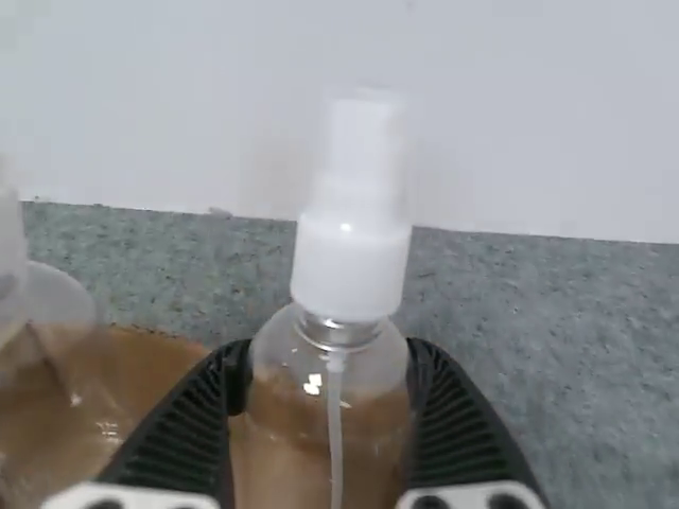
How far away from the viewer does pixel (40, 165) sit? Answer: Estimated at 360 millimeters.
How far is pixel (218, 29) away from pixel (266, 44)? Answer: Looks like 30 millimeters.
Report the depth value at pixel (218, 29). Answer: Pixel (218, 29) sits about 290 millimeters away.
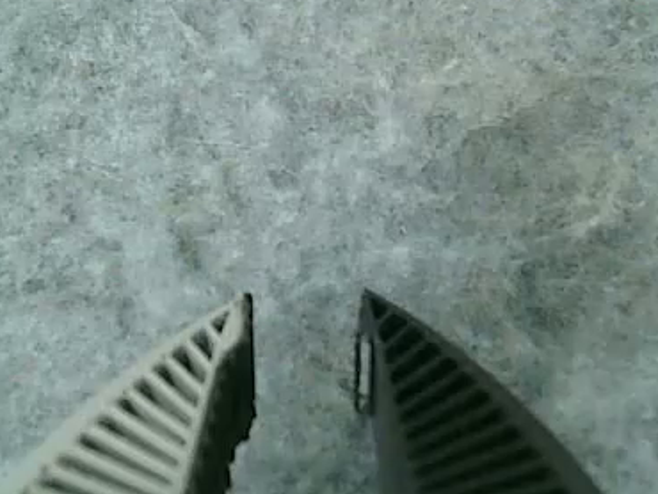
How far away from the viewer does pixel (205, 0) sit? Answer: Estimated at 201 millimeters.
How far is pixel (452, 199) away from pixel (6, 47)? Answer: Looks like 114 millimeters.
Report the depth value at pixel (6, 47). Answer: Pixel (6, 47) sits about 197 millimeters away.
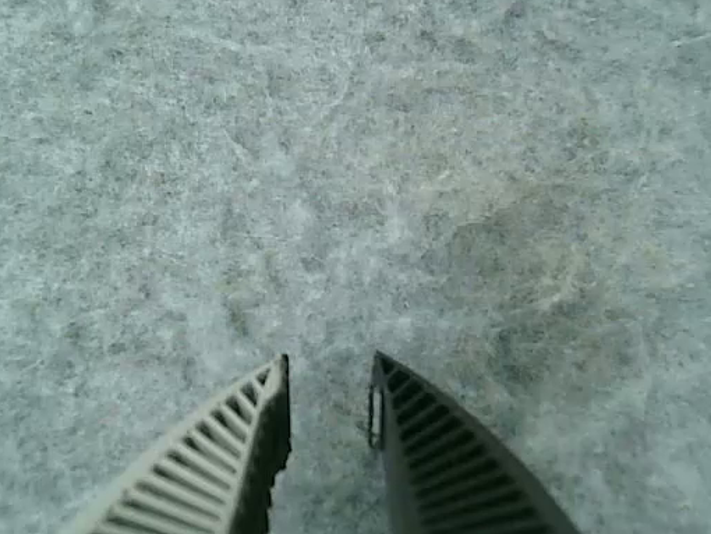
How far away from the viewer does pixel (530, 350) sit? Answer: Estimated at 179 millimeters.
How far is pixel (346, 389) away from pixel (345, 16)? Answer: Looks like 129 millimeters.
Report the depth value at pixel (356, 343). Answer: Pixel (356, 343) sits about 178 millimeters away.
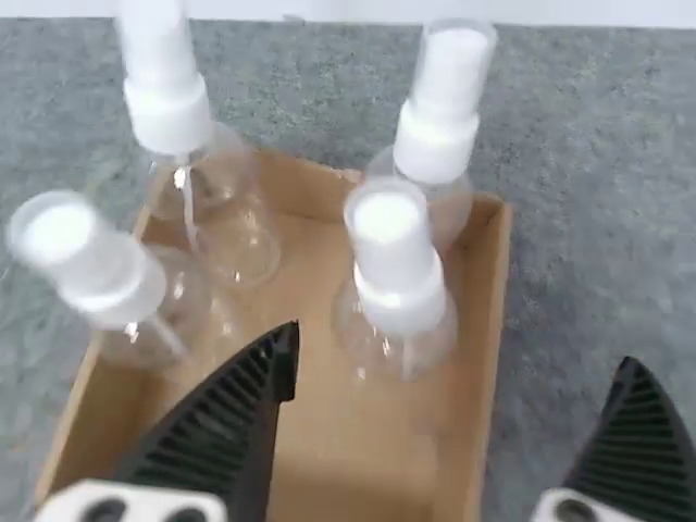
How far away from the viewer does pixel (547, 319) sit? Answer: Estimated at 273 millimeters.
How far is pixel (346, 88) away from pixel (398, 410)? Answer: Looks like 215 millimeters.
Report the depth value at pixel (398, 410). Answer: Pixel (398, 410) sits about 263 millimeters away.
